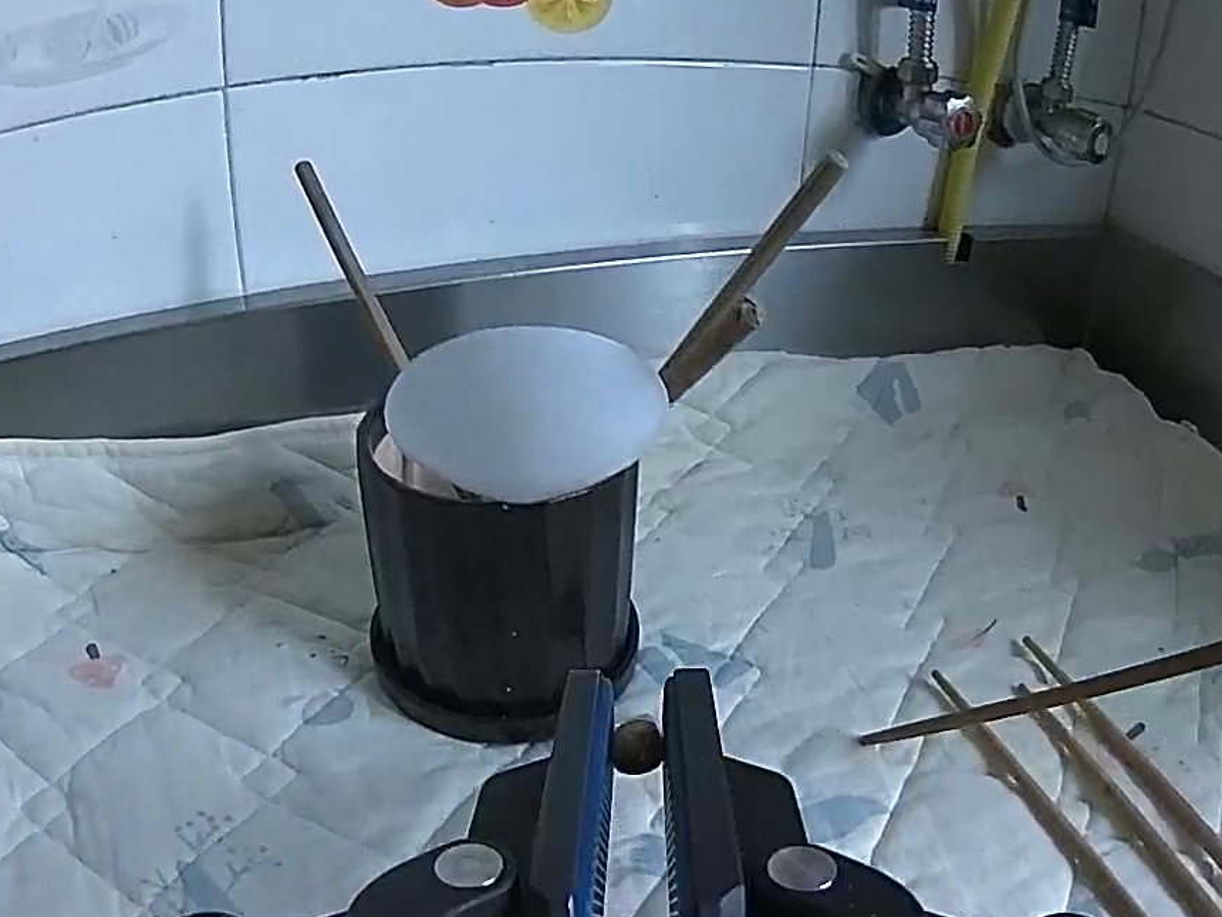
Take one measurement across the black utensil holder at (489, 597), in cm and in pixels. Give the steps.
True size ≈ 9.8 cm
Edges: (372, 575), (631, 573)
Size in the image = sqrt((631 - 372)^2 + (575 - 573)^2) = 259 px
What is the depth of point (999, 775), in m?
0.32
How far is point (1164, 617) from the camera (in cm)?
40.2
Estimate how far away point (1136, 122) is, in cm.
61.1
